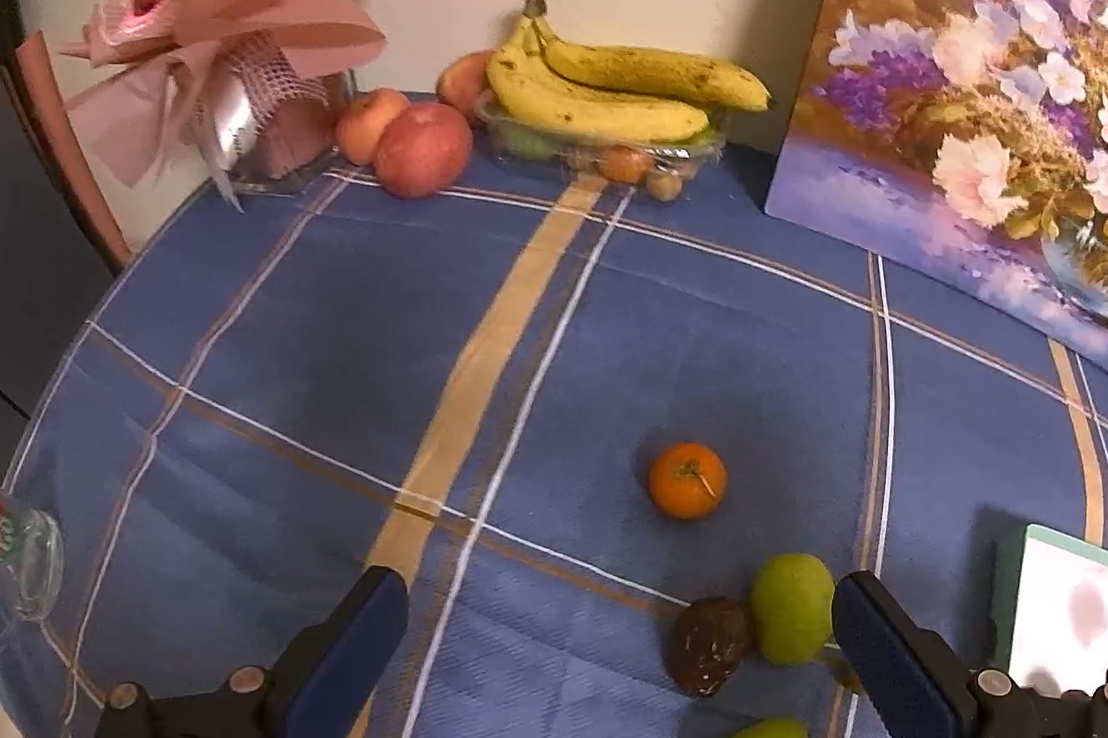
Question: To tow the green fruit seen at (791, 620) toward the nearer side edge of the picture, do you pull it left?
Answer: no

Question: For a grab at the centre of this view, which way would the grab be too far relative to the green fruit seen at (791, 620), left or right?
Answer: left

